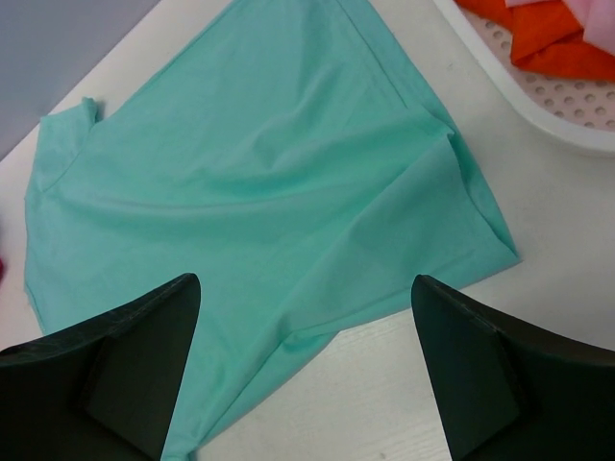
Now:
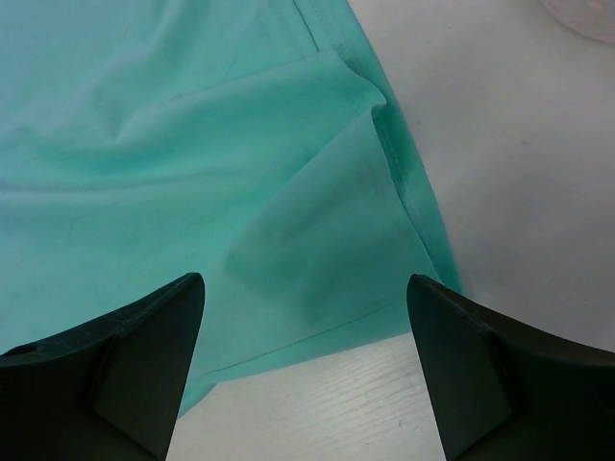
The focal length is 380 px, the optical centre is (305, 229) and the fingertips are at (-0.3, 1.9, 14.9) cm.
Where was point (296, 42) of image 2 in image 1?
[392, 105]
